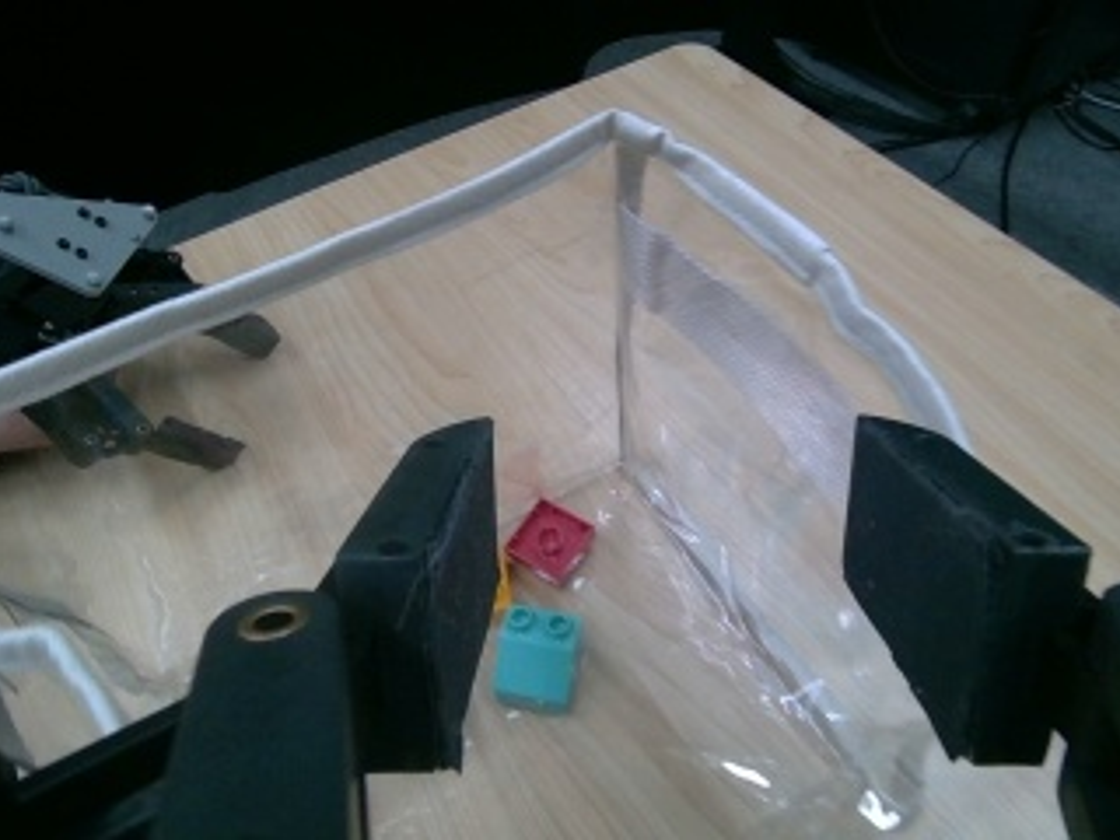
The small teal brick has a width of 0.033 m.
